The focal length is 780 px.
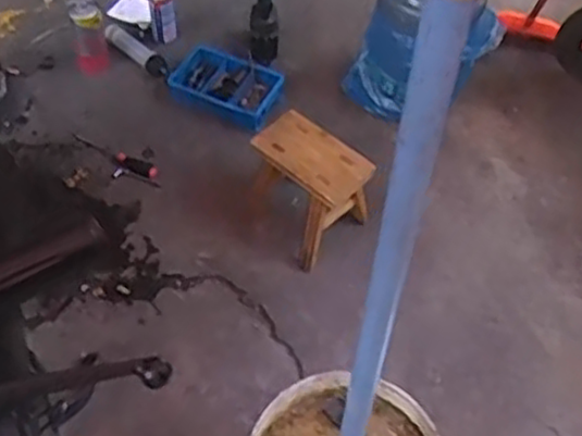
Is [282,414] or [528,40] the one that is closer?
[282,414]

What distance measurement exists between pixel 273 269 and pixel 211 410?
333 mm

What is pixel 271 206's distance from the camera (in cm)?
175.4

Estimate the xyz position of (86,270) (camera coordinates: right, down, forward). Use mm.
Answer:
(-434, 110, 1664)

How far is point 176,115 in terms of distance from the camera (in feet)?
6.436

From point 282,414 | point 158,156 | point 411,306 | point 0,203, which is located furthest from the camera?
point 158,156

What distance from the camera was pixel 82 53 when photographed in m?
2.026

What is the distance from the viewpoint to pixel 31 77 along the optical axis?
1.995 metres

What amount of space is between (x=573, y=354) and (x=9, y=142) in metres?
1.367

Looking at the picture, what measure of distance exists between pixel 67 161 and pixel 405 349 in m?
0.881

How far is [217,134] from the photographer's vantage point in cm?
193.6

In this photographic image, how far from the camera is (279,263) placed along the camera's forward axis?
1.694 meters

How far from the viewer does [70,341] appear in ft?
5.133

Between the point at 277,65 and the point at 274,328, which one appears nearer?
the point at 274,328

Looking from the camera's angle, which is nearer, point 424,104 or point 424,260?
point 424,104

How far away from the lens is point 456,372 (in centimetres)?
156.1

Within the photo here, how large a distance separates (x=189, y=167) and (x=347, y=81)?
477 mm

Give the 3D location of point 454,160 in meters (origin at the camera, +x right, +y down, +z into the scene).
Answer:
(0.391, -0.138, 1.851)

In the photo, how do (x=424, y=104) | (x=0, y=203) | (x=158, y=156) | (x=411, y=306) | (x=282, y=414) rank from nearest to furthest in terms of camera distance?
(x=424, y=104) → (x=0, y=203) → (x=282, y=414) → (x=411, y=306) → (x=158, y=156)

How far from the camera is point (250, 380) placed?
5.051 feet

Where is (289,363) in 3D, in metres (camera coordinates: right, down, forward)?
(-0.002, 0.288, 1.554)

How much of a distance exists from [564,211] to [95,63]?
4.055ft

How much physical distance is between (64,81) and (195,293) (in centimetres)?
72.6
